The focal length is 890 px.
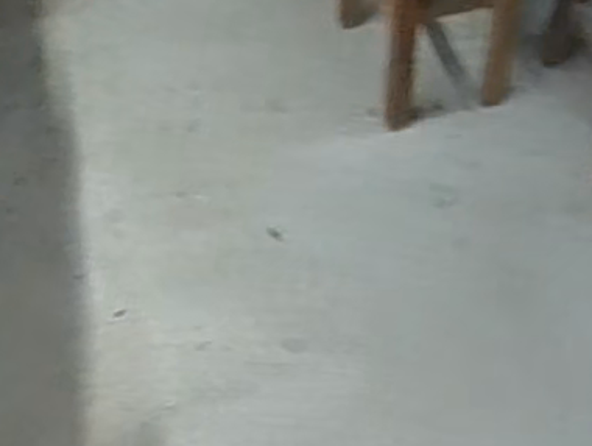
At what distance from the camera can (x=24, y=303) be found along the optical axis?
1.354m

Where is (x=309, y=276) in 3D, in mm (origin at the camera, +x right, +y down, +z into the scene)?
(20, 83, 1403)

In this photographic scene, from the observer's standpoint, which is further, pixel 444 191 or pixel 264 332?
pixel 444 191

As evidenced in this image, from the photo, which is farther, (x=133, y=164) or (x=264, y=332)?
(x=133, y=164)

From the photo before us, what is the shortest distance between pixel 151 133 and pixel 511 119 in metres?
0.626

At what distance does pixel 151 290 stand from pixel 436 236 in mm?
468

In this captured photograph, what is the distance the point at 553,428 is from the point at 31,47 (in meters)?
1.112

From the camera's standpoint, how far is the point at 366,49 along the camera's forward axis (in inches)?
65.69

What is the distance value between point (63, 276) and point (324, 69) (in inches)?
23.86

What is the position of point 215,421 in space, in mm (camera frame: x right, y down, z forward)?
(-107, 262, 1211)

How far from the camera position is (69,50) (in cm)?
162.8

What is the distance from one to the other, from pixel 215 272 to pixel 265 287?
81 millimetres

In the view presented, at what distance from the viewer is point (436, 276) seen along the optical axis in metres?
1.430

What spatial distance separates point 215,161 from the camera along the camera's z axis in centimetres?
151.2

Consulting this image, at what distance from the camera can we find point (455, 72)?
1692 millimetres

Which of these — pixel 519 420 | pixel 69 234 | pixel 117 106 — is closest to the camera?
pixel 519 420

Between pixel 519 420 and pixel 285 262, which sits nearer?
pixel 519 420

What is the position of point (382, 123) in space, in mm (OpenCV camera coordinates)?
(150, -172, 1543)

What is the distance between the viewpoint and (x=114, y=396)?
1.220 meters

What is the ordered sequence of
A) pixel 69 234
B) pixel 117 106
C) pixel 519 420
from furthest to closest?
pixel 117 106, pixel 69 234, pixel 519 420

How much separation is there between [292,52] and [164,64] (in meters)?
0.239

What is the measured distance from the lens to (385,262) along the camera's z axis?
4.710ft

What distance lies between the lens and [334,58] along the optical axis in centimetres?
165.4
